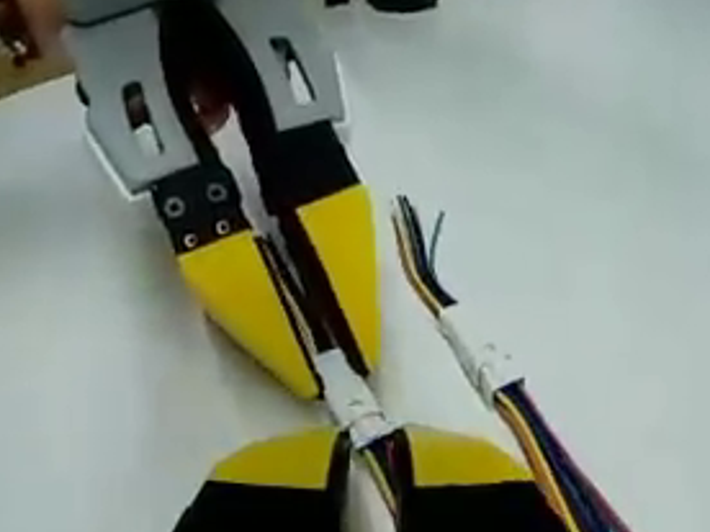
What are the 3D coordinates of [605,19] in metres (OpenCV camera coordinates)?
(0.239, -0.227, 0.436)

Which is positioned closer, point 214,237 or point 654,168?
point 214,237

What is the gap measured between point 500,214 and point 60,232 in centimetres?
20.2

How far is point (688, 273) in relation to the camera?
171 mm

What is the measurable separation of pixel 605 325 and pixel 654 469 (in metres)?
0.054

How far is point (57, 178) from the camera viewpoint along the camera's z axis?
0.922ft

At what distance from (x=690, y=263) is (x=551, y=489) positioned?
4.35 inches

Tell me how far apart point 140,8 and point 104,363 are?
0.116 meters

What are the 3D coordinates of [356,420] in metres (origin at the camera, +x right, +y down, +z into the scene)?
(0.000, 0.040, 0.137)

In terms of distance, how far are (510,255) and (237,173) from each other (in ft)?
0.453

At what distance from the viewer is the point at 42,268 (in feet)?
0.701

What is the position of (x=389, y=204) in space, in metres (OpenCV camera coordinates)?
(0.015, -0.026, 0.226)

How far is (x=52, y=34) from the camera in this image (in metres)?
0.170

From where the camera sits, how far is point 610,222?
20.1cm

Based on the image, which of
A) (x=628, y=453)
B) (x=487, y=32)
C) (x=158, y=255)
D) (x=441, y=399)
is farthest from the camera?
(x=487, y=32)

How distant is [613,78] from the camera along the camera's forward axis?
31.7cm

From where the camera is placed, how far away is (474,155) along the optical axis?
0.252 m

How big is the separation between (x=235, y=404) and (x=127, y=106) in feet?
0.301

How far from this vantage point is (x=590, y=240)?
193 mm

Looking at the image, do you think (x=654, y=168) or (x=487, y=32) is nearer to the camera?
(x=654, y=168)

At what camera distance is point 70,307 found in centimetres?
19.3

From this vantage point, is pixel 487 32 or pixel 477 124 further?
pixel 487 32

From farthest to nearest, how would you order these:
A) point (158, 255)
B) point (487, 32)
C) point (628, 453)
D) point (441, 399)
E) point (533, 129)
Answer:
1. point (487, 32)
2. point (533, 129)
3. point (158, 255)
4. point (441, 399)
5. point (628, 453)
